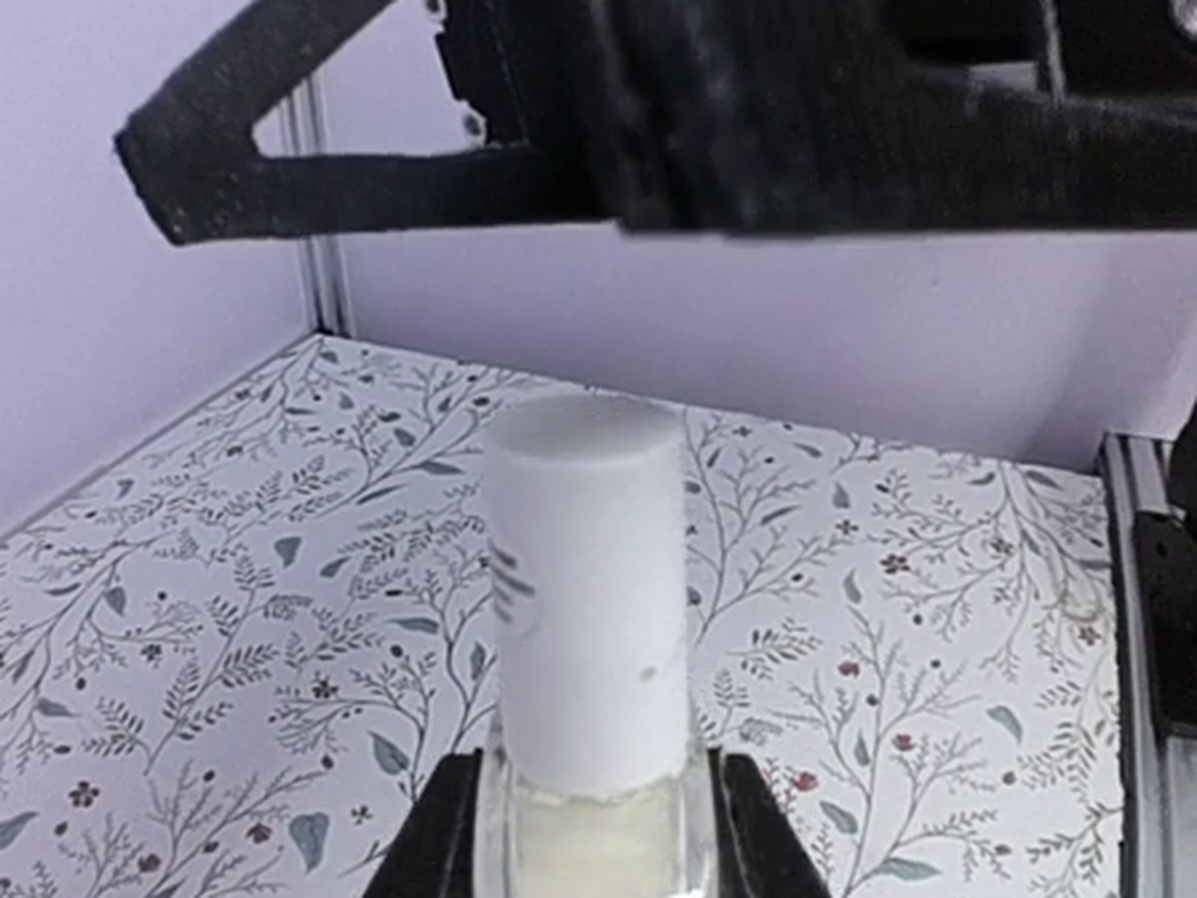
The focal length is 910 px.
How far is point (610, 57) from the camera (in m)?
0.039
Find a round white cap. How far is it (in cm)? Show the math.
Pixel: (581, 471)
Opposite edges: (495, 599), (685, 594)
Size in the image = sqrt((685 - 495)^2 + (599 - 594)^2) = 190 px
Actual size ≈ 1.4 cm
Depth = focal length * actual size / size in the image = 910 * 1.4 / 190 = 6.7 cm
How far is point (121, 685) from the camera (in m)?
0.438
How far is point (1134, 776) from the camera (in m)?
0.358
